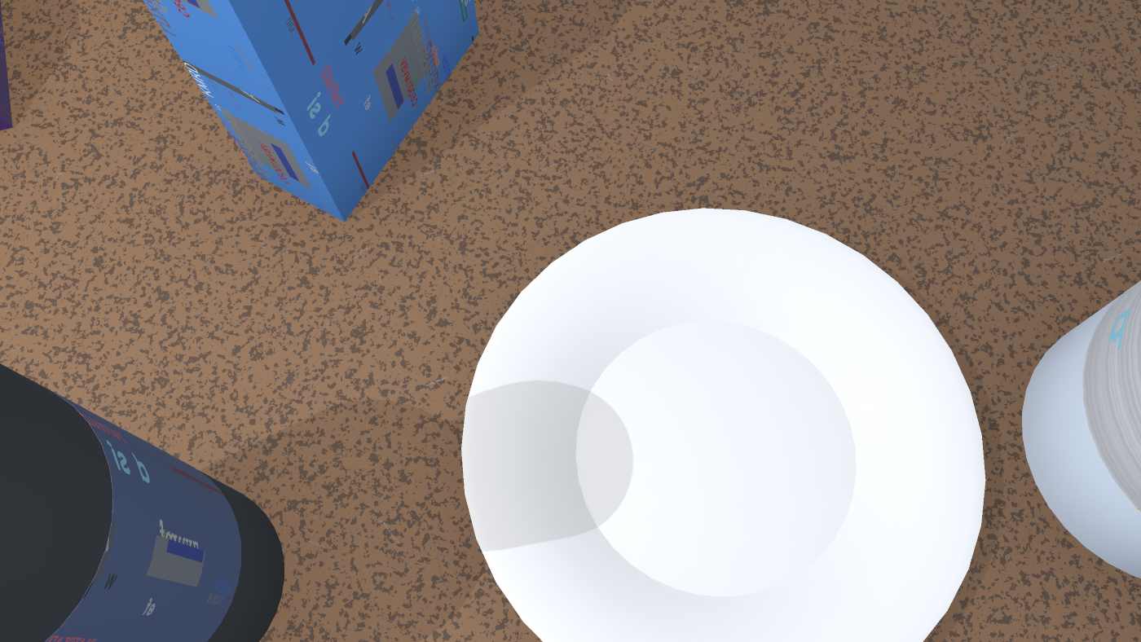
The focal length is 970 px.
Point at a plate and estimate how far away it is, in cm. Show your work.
Pixel: (722, 441)
Opposite edges: (464, 425), (979, 425)
Apparent size = 979 - 464 = 515 px
Real size ~ 15.4 cm
Depth = focal length * real size / apparent size = 970 * 15.4 / 515 = 29.0 cm
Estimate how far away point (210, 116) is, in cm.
35.0
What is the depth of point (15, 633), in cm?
16.8
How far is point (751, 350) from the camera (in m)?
0.313
